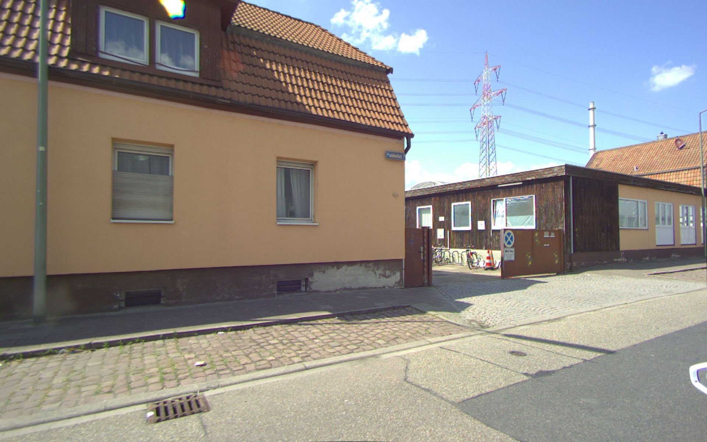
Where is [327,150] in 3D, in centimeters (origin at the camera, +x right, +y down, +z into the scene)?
(-70, -171, 878)

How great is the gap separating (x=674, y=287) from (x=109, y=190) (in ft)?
46.7

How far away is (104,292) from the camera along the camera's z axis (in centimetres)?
652

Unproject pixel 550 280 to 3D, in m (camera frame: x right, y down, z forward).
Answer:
(5.99, 1.69, 11.17)

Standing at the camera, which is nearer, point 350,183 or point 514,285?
point 350,183

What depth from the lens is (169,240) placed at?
23.1ft

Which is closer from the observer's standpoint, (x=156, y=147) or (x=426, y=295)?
(x=156, y=147)

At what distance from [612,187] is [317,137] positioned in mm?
14904

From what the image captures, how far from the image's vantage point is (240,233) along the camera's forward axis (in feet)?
25.3

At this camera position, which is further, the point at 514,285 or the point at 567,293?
the point at 514,285

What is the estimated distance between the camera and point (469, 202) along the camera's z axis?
18462mm

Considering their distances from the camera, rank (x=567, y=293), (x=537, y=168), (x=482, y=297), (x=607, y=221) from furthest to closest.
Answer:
(x=607, y=221) → (x=537, y=168) → (x=567, y=293) → (x=482, y=297)

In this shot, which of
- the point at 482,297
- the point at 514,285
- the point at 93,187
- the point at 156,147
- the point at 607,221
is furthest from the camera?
the point at 607,221

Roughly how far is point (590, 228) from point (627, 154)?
28.0 metres

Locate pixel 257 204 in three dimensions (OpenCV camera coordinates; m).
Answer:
(-2.15, -0.41, 7.89)

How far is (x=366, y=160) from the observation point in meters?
9.38

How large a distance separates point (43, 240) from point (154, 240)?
1.62 meters

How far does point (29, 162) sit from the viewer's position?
235 inches

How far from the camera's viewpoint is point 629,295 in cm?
886

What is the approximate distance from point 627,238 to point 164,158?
64.9ft

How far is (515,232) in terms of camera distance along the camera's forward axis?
518 inches

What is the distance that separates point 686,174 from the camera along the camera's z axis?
30.5 metres

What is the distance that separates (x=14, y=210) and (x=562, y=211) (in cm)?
1629
